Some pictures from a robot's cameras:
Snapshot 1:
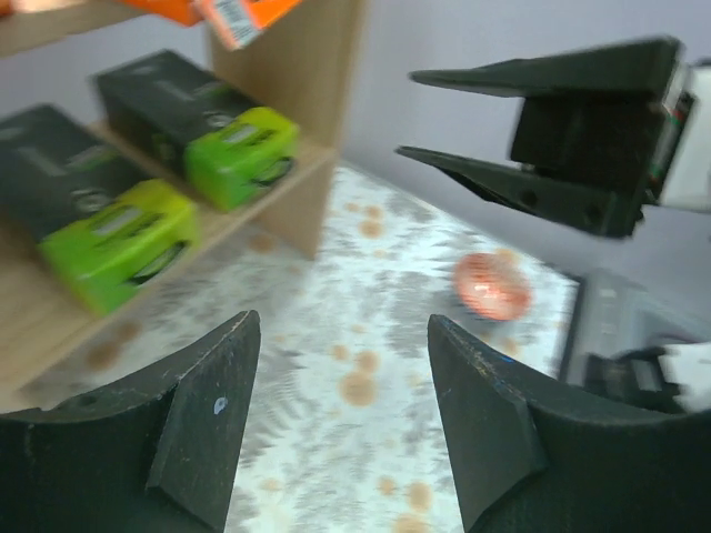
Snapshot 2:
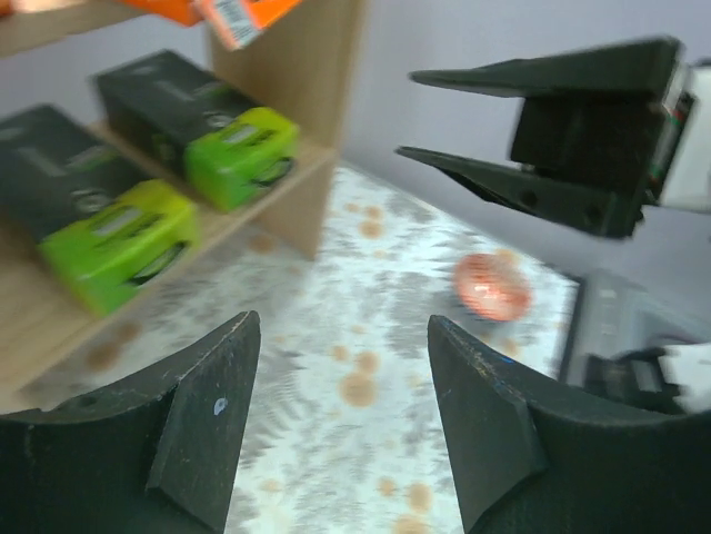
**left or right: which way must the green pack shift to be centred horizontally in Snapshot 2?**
right

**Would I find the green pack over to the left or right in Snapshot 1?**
left

